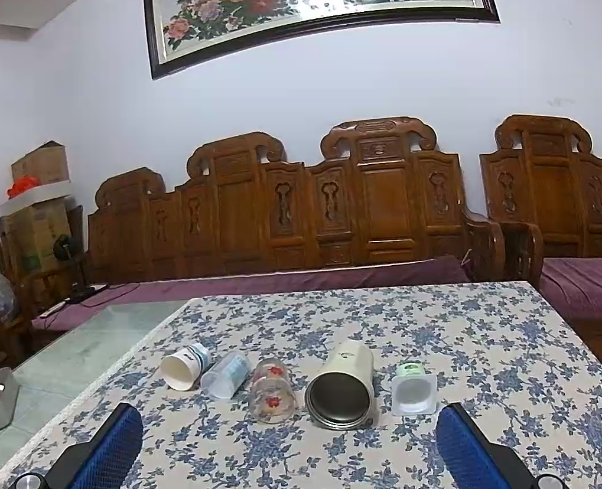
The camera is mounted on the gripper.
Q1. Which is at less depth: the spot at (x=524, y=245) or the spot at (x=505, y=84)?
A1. The spot at (x=524, y=245).

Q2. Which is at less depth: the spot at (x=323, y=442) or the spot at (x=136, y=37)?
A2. The spot at (x=323, y=442).

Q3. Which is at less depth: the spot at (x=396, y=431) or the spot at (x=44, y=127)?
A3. The spot at (x=396, y=431).

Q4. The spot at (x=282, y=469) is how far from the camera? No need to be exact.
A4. 15 inches.

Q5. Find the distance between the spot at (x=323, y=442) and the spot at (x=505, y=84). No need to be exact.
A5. 67 inches.

